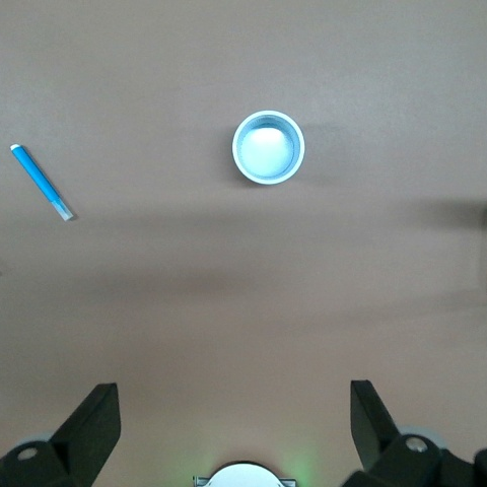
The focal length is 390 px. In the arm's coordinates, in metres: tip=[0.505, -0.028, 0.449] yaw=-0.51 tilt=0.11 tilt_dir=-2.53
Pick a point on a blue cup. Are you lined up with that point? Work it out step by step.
Blue cup: at (268, 147)
Where the gripper would land: (265, 222)
Offset right in the image ≈ 0.006 m
Offset up in the image ≈ 0.111 m
Image right, in the arm's axes = (cos(yaw), sin(yaw)) = (cos(-0.51), sin(-0.51)) = (0.873, -0.488)
Image up, in the arm's axes = (-sin(yaw), cos(yaw)) = (0.488, 0.873)
Move = offset right × image right + offset up × image up = 0.006 × (0.873, -0.488) + 0.111 × (0.488, 0.873) = (0.059, 0.094) m
Target = tip + move = (0.505, -0.028) + (0.059, 0.094) = (0.564, 0.066) m
Length of the move = √(0.059² + 0.094²) = 0.111 m
Lined up (within 0.02 m)? 0.111 ≥ 0.02, so no
